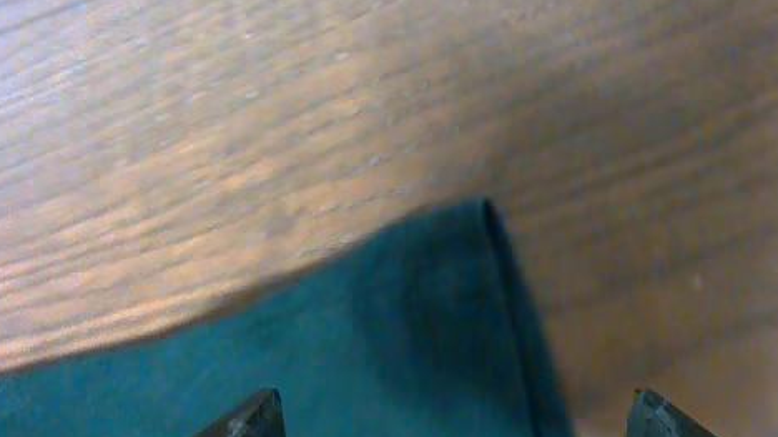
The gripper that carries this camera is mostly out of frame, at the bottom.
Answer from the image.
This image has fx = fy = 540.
fingers to the fabric near <394, 346> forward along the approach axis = 4 cm.
lateral correction for the fabric near <394, 346> = Left.
